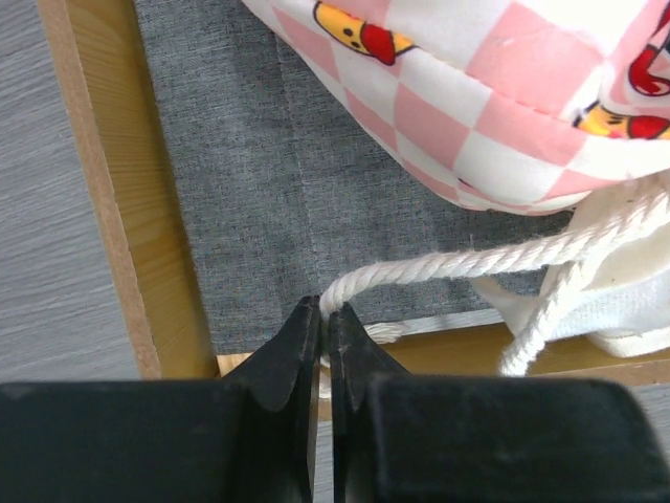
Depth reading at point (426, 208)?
Somewhere near 18.6 cm.
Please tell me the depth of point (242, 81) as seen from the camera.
16.9 cm from the camera.
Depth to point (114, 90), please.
It's 15.3 cm away.
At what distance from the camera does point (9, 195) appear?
About 26.9 cm from the camera.
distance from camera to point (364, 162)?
Maybe 18.0 cm.
